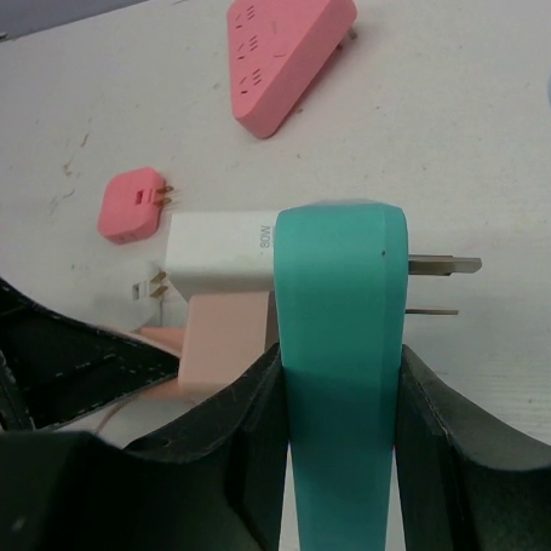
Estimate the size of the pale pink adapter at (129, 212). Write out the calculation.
Actual size ≈ 7.2 cm
Edges: (117, 242), (149, 168)
Apparent size = √((149 − 117)² + (242 − 168)²) = 81 px
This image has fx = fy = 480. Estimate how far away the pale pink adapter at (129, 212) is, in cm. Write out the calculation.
Depth = focal length × actual size / apparent size = 480 × 7.2 / 81 = 42.7 cm
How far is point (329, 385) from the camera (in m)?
0.121
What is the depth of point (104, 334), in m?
0.255
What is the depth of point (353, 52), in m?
0.405
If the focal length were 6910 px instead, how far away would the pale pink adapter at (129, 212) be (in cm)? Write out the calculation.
Depth = focal length × actual size / apparent size = 6910 × 7.2 / 81 = 614.2 cm
